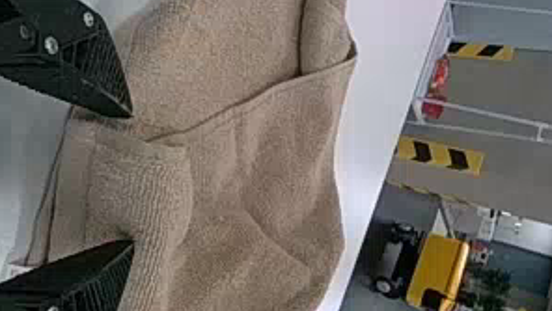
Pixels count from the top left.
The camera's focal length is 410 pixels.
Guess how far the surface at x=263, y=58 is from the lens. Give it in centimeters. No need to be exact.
31 centimeters
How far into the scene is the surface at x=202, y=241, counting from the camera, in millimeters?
271 millimeters
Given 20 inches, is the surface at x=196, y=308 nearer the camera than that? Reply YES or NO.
YES
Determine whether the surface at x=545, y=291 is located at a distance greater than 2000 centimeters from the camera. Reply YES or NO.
NO
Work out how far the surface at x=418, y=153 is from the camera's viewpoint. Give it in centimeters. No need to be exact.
224 centimeters
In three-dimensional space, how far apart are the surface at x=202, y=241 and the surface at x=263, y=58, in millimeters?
141 millimeters
